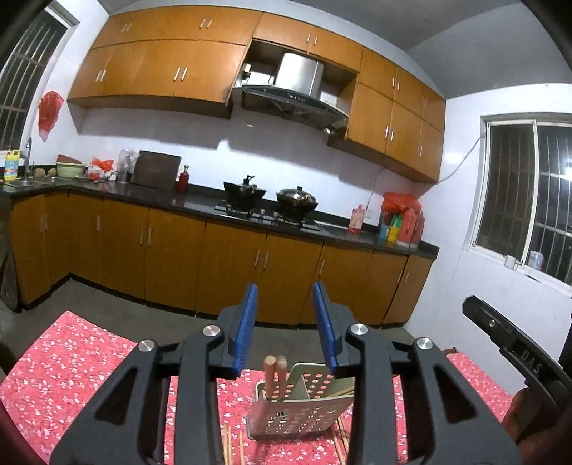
[INFO] dist point x=266, y=232 to point x=290, y=161 (cm): 80
[INFO] extra camera distance point x=437, y=246 compared to point x=228, y=302 (cm): 30
[INFO] sensor-to-point x=254, y=179 distance (cm): 181
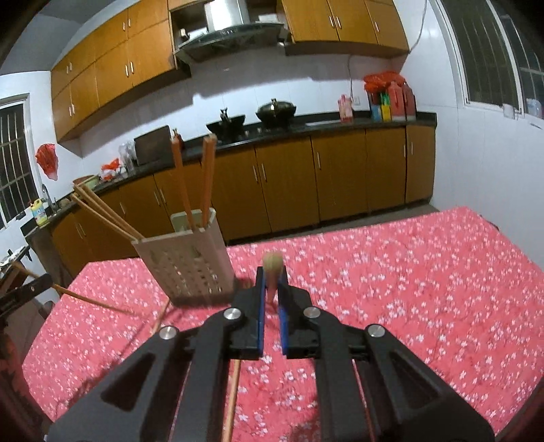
[INFO] dist point x=259, y=122 to point x=252, y=123 (cm): 7
[INFO] sensor-to-point x=194, y=66 distance (cm): 144
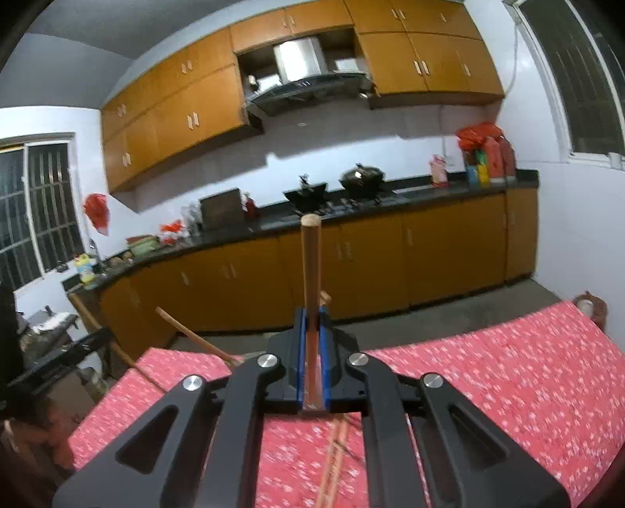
[INFO] dist point x=457, y=245 to point x=243, y=78 (cm): 193
[INFO] sensor-to-point x=246, y=397 distance (cm): 6
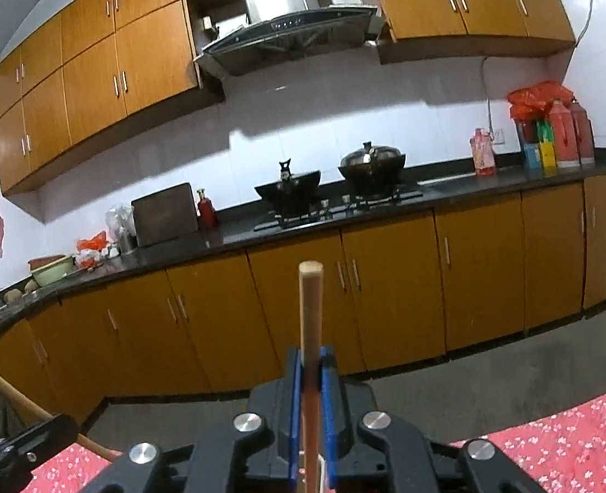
[INFO] dist point x=426, y=202 to point x=158, y=306 (cm): 123
[INFO] sensor-to-point x=158, y=306 distance (cm): 143
